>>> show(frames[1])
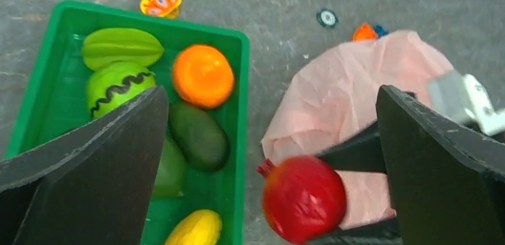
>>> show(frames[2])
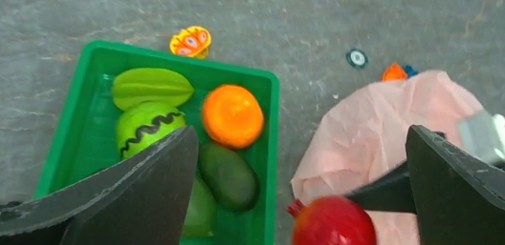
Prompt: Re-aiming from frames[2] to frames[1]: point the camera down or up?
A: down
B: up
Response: A

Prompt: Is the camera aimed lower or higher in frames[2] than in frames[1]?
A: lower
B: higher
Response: B

